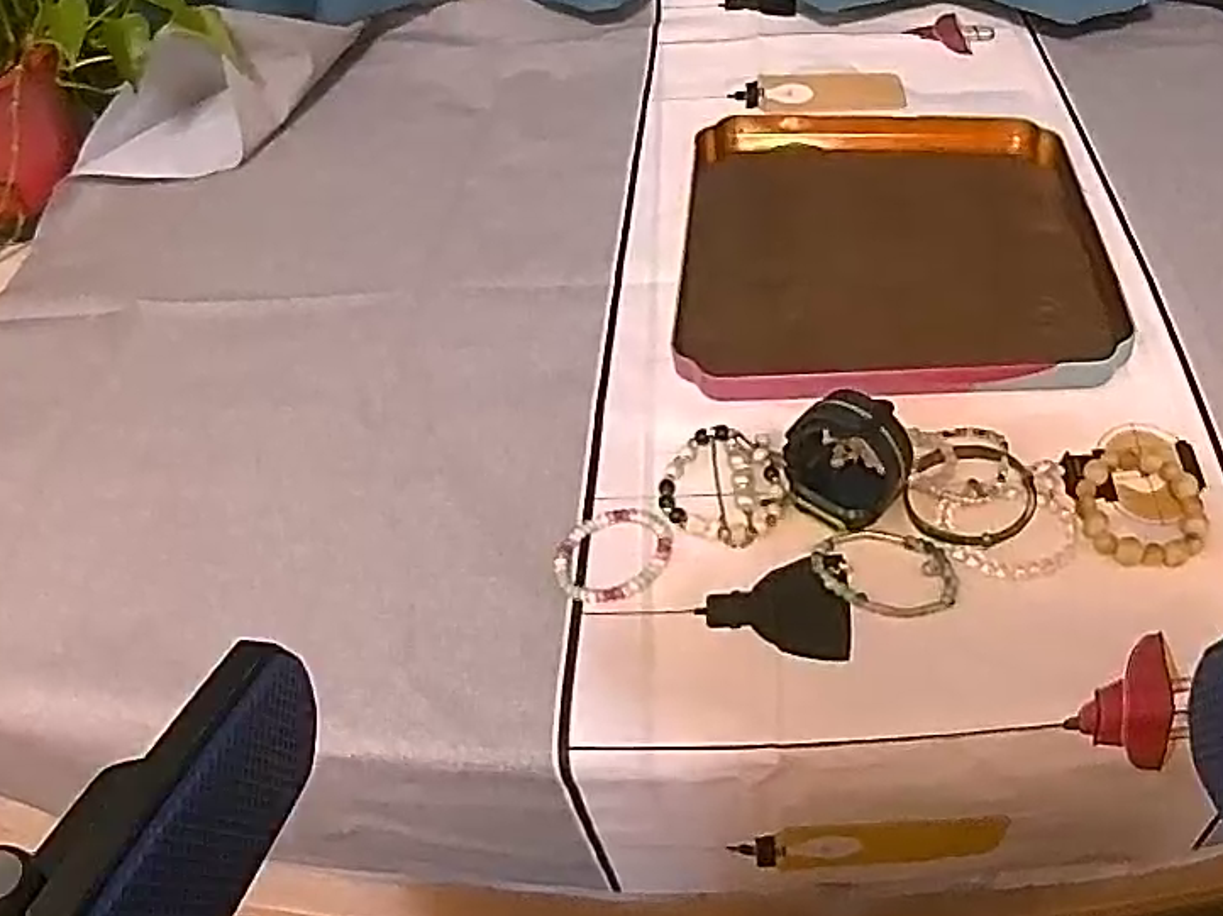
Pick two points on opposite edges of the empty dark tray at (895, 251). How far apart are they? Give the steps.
Actual size ≈ 26.8 cm
Edge pixels: (682, 254), (1107, 249)
Apparent size = √((1107 - 682)² + (254 - 249)²) = 425 px
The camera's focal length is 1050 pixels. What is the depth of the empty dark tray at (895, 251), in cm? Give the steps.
Distance = focal length × actual size / apparent size = 1050 × 26.8 / 425 = 66.2 cm
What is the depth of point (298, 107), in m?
0.833
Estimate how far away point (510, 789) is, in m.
0.424
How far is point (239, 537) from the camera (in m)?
0.500
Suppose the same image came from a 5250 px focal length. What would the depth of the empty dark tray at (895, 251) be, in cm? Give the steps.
Distance = focal length × actual size / apparent size = 5250 × 26.8 / 425 = 331.1 cm
